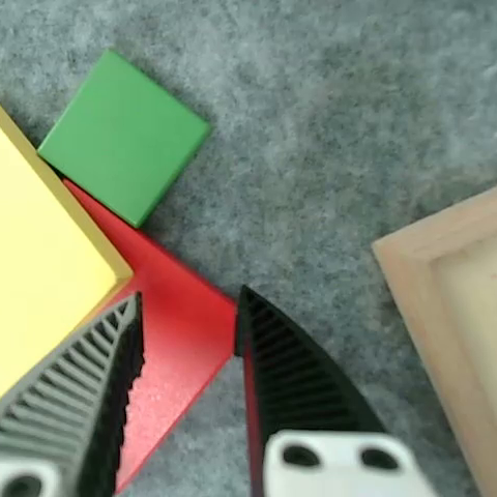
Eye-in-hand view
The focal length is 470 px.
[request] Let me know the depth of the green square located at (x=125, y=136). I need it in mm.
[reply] About 128 mm.
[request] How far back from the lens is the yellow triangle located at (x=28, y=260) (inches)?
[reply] About 5.1 in.
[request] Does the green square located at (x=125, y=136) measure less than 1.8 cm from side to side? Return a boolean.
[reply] False
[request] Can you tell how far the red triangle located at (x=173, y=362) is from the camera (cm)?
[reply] About 13.3 cm.
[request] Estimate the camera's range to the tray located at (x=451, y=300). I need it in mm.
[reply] About 131 mm.
